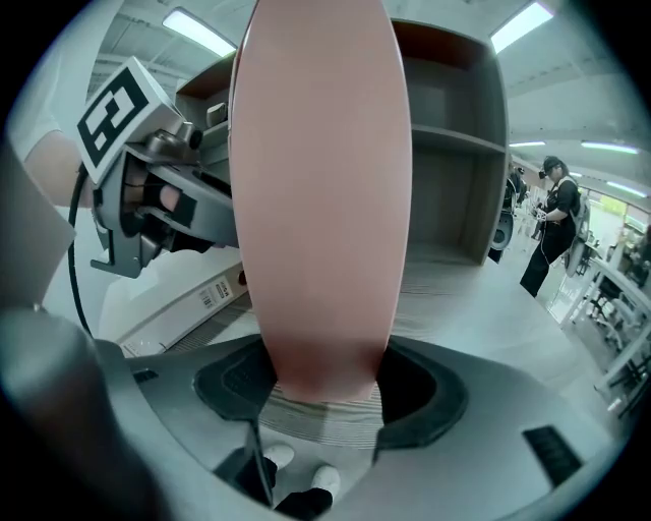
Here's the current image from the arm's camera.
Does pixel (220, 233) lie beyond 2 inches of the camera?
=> yes
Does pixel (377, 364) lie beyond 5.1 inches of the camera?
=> no
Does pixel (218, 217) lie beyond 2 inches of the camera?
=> yes
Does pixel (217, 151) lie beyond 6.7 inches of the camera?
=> yes
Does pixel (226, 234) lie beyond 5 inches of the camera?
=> no
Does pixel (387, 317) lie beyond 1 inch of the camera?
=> yes
